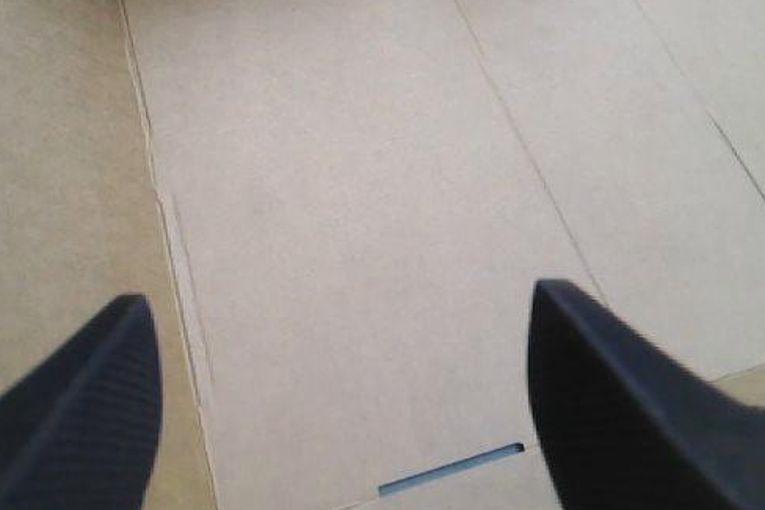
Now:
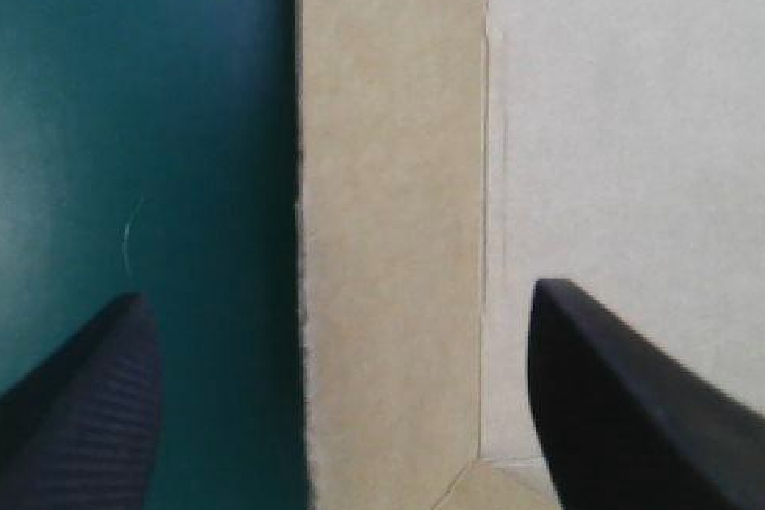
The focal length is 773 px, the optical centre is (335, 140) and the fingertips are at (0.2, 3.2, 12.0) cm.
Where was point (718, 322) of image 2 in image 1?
[401, 362]
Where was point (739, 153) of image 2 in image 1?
[368, 235]
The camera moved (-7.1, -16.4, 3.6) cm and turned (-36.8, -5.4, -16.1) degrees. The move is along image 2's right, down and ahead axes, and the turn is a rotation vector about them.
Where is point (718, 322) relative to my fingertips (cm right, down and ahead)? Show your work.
Match in image 1: (401, 362)
Lens distortion: small
With the camera's turn undone = (401, 362) rotated by (36.8, 5.4, 16.1) degrees = (486, -125)
Parallax in y = -125 - 322 = -447 px
Pixels from centre = -125 - 140 = -265 px
Depth = (focal length × move down - pixels from centre × move ahead) / parallax = (773 × (-16.4) - (-265) × 3.6) / (-447) = (-12677.2 - (-954)) / (-447) = -11723.2 / (-447) = 26.2 cm
Right of the camera ≈ 12.8 cm
Down from the camera ≈ 6.1 cm
From the fingertips = (right, down, depth) - fingertips = (12.8, 6.1, 26.2) - (0.2, 3.2, 12.0) = (12.6, 2.9, 14.2) cm
Would the fingertips close on that exact spot? no
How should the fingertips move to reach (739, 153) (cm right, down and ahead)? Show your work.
Match in image 1: (368, 235)
Lens distortion: small
With the camera's turn undone = (368, 235) rotated by (36.8, 5.4, 16.1) degrees = (500, -278)
Parallax in y = -278 - 153 = -431 px
Pixels from centre = -278 - 140 = -418 px
Depth = (focal length × move down - pixels from centre × move ahead) / parallax = (773 × (-16.4) - (-418) × 3.6) / (-431) = (-12677.2 - (-1504.8)) / (-431) = -11172.4 / (-431) = 25.9 cm
Right of the camera ≈ 13.3 cm
Down from the camera ≈ 0.4 cm
From the fingertips = (right, down, depth) - fingertips = (13.3, 0.4, 25.9) - (0.2, 3.2, 12.0) = (13.1, -2.8, 13.9) cm
Would the fingertips close on that exact spot? no
